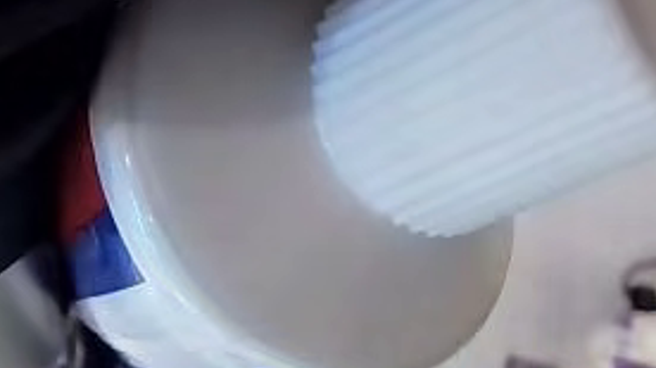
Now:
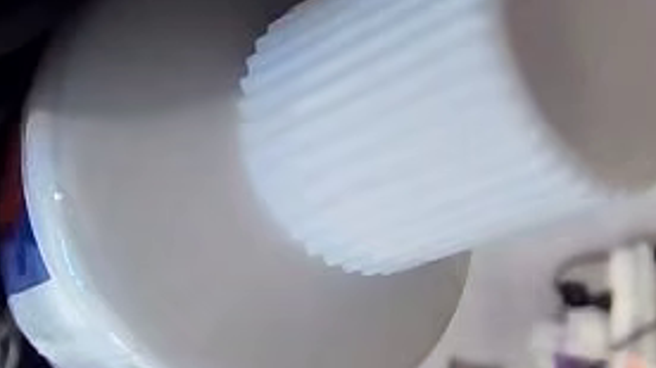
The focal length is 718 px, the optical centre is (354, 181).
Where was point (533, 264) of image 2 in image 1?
[599, 265]
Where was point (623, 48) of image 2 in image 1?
moved
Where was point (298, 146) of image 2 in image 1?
moved
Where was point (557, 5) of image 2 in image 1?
moved
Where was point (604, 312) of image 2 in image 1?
out of view
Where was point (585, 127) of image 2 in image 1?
moved
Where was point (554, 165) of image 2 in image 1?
moved
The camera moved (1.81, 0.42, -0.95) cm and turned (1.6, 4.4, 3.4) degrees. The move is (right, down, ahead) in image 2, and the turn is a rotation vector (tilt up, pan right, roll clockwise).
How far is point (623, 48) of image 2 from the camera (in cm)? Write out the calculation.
In image 1: it moved, so can't triangulate
Estimated depth ~ 7.2 cm
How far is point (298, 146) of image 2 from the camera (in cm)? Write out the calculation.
In image 1: it moved, so can't triangulate
Estimated depth ~ 7.6 cm
